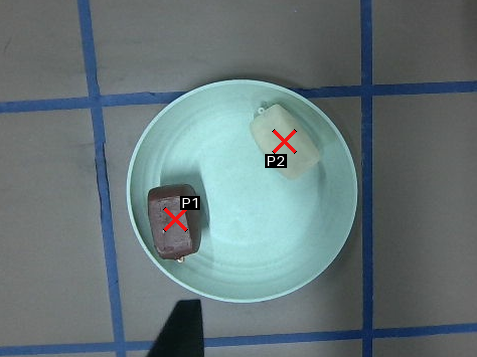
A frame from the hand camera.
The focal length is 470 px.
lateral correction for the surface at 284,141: left
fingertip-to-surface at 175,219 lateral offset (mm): left by 122
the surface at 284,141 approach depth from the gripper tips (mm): 235
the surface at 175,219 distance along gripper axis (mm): 225
